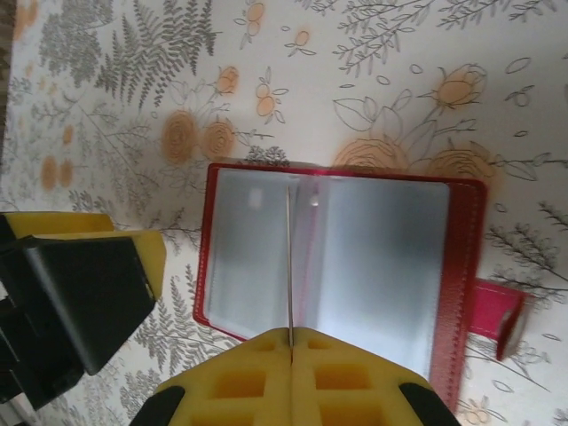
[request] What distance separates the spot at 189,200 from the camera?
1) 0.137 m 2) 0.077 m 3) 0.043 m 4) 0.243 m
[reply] 4) 0.243 m
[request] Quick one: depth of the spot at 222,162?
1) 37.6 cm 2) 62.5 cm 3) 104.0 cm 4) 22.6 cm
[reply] 4) 22.6 cm
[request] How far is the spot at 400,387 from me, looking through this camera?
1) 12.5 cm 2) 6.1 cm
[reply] 2) 6.1 cm
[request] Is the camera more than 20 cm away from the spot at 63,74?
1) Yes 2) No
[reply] 1) Yes
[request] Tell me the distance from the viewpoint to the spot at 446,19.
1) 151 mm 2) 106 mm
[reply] 1) 151 mm
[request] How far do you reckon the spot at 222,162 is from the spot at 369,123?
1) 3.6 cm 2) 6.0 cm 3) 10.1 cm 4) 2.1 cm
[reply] 3) 10.1 cm
